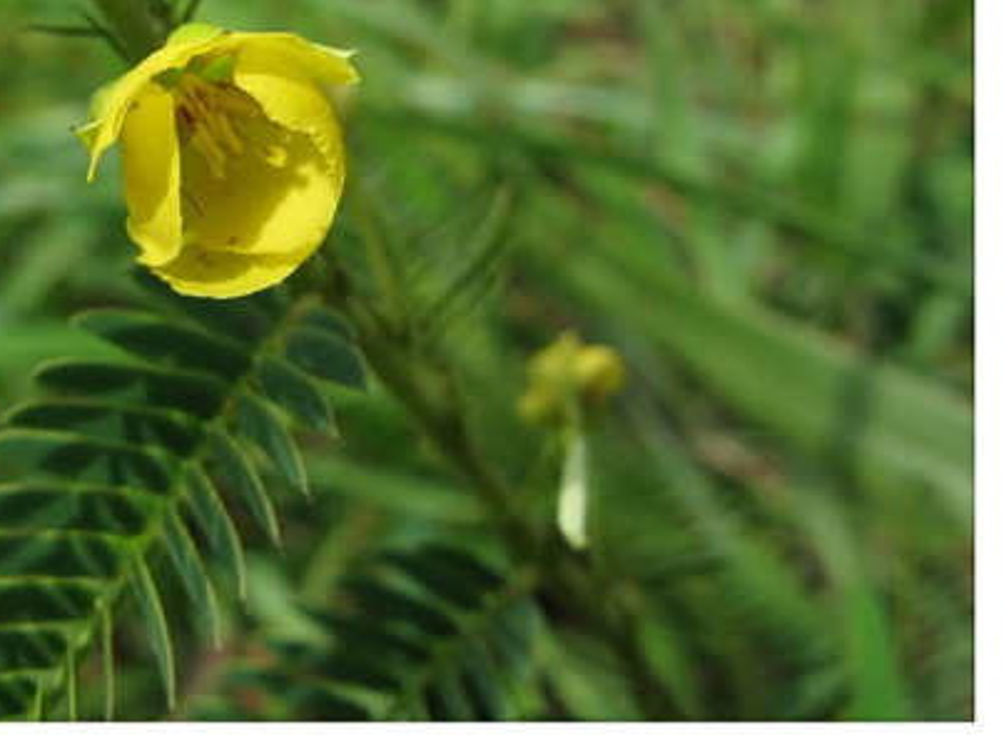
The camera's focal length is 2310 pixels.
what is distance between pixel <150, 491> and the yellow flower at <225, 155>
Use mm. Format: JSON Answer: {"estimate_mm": 25}
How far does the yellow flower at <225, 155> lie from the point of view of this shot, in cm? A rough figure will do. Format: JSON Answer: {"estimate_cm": 16}
